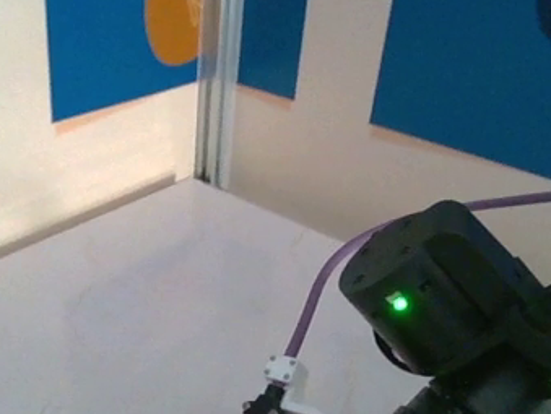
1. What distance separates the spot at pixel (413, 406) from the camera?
32.6 cm
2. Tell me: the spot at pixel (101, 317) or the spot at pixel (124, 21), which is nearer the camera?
the spot at pixel (101, 317)
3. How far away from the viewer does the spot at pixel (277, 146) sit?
90.5 cm
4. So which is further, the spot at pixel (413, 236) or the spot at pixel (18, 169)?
the spot at pixel (18, 169)
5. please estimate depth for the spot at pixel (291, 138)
88.5 cm
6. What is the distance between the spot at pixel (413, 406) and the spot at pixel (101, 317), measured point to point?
37.1 cm
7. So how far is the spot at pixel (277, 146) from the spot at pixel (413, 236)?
61.0 cm
